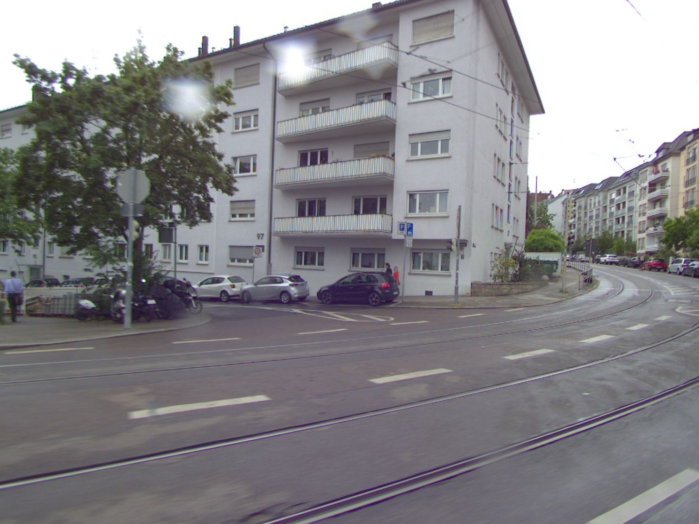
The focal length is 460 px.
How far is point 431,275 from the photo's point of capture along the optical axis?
23.7 metres

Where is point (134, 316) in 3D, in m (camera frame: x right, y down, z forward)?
(-6.61, 1.61, 13.69)

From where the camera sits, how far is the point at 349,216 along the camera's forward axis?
955 inches

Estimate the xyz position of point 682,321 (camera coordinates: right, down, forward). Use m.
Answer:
(8.97, 1.55, 12.83)

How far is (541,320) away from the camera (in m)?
13.6

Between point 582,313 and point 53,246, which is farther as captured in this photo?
point 53,246

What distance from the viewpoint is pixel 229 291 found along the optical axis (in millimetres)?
26862

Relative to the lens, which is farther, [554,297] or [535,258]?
[535,258]

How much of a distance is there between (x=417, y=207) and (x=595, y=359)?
16.1m

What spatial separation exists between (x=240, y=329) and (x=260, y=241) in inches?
643

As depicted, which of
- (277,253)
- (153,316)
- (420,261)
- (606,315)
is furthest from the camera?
(277,253)

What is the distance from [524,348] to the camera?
28.3 feet

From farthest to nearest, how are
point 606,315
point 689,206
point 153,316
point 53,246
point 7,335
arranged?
1. point 689,206
2. point 53,246
3. point 606,315
4. point 153,316
5. point 7,335

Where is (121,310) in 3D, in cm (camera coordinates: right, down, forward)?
(-724, 149, 1414)

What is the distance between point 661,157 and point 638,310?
7331 centimetres

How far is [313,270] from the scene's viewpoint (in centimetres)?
2702

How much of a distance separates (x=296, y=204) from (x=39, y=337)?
19706mm

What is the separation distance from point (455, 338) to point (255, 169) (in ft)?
72.1

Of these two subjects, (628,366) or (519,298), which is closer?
(628,366)

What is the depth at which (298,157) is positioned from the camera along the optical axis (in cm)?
2785

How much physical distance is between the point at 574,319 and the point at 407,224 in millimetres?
10263

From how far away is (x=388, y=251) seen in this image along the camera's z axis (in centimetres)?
2482

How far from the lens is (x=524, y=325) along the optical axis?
12.0 metres
